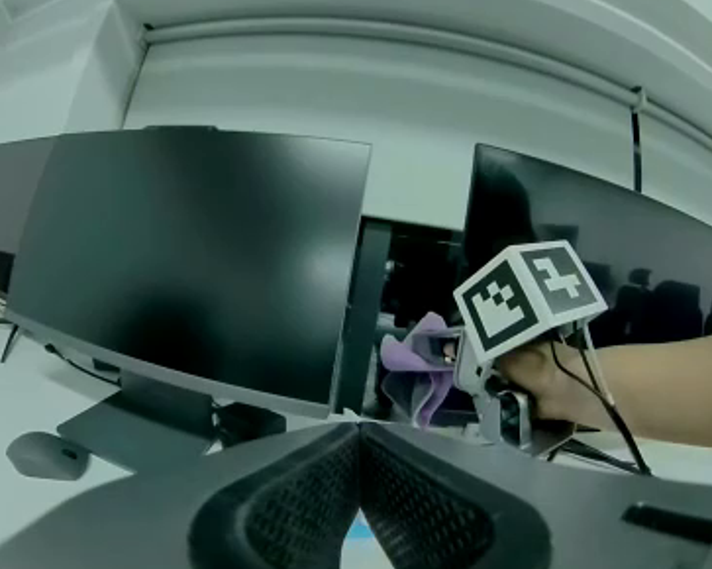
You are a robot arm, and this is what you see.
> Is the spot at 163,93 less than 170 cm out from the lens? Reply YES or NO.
YES
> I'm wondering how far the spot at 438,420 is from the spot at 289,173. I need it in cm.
roughly 39.0 cm
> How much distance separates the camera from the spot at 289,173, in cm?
roughly 34.3 cm
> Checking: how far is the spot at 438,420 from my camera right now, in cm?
roughly 39.6 cm
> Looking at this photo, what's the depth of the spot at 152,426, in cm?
roughly 38.7 cm
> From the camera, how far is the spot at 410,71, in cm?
roughly 76.5 cm
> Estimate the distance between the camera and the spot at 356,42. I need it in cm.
roughly 76.5 cm
